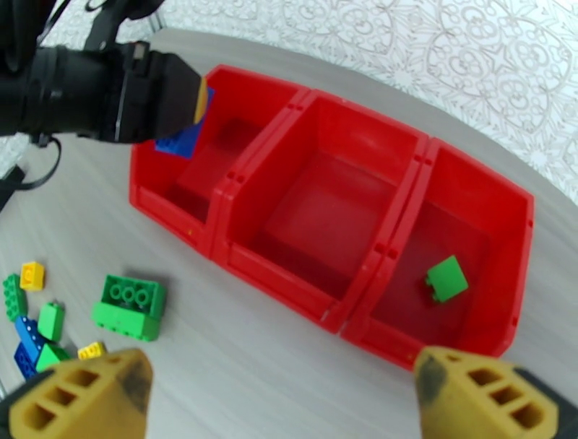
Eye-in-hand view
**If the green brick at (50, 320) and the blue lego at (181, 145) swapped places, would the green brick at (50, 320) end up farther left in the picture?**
no

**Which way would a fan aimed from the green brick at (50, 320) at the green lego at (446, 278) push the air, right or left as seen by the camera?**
right

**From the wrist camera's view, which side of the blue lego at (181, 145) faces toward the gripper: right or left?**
right

